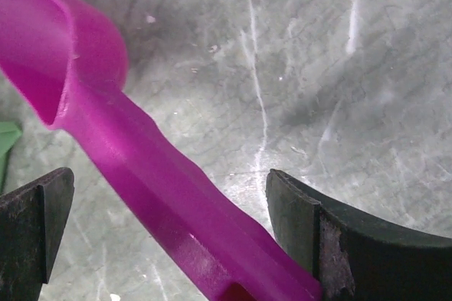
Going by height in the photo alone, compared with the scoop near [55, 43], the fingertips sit lower.
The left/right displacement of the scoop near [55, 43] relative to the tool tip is 0.058 m to the left.
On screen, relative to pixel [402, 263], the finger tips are higher.
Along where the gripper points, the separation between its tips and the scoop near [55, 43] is 0.061 m.
